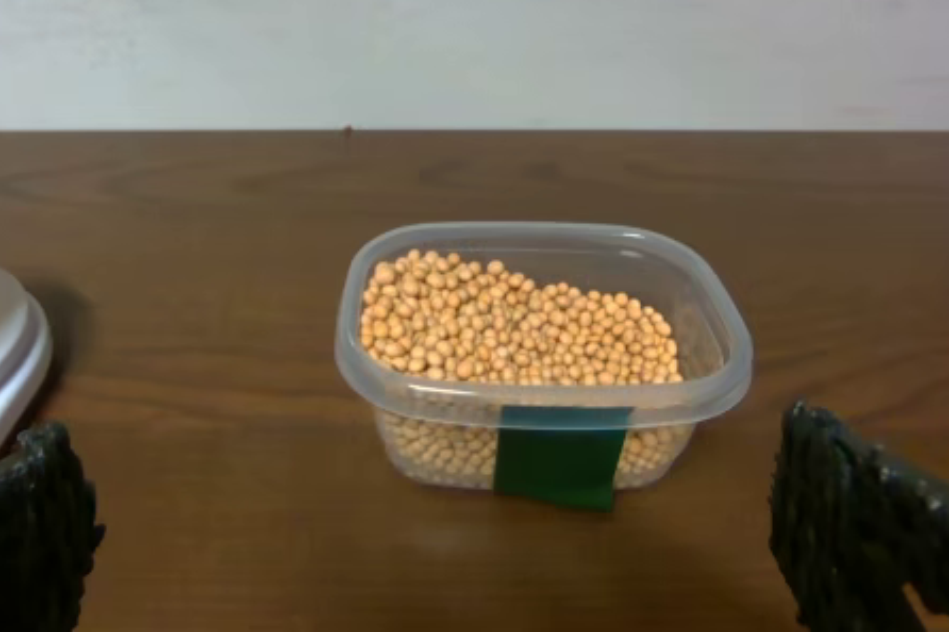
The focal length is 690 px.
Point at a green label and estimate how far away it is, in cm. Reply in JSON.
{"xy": [554, 462], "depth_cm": 26.7}
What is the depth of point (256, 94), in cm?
60.0
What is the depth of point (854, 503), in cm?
7.4
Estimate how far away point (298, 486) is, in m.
0.29
